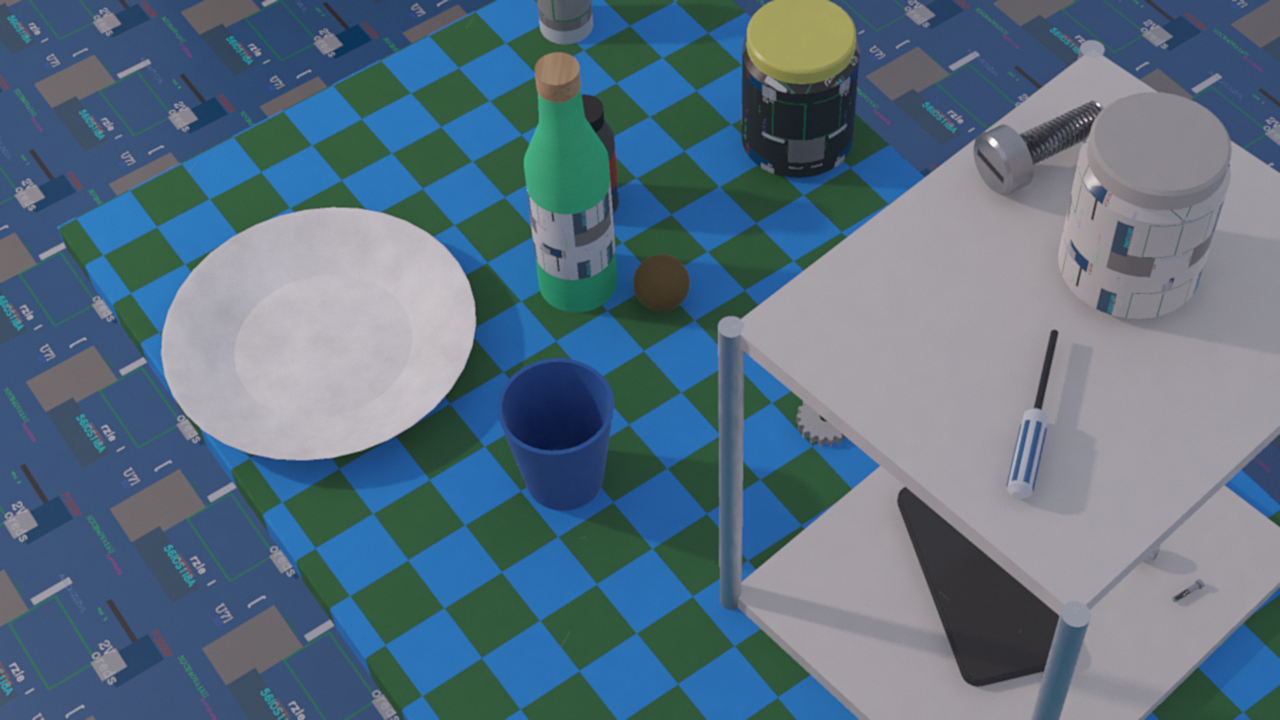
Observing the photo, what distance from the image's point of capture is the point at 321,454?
1.41 meters

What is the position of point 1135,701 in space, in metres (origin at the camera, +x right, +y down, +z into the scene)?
(0.320, 0.221, 1.292)

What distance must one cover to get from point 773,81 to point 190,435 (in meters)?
1.01

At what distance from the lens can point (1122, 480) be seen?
3.413 feet

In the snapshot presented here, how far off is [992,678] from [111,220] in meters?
0.77

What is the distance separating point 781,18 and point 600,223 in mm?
223

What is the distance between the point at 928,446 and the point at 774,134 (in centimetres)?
53.1

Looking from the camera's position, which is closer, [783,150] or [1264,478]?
[783,150]

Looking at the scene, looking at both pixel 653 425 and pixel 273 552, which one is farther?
pixel 273 552

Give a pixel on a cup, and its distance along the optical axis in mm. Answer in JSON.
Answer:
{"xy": [557, 422], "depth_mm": 1416}

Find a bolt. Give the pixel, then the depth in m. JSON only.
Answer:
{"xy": [1020, 152], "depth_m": 1.129}

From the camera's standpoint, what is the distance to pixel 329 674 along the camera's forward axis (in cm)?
206.7

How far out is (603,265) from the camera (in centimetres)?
147.8

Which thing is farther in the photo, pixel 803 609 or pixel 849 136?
pixel 849 136

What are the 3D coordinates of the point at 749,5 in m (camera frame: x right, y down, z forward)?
(0.143, -0.464, 2.616)

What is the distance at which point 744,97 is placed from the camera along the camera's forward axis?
154.4 centimetres

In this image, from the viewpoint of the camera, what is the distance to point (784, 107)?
1.51m

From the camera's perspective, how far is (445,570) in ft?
4.53

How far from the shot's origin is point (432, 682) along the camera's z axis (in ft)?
4.37
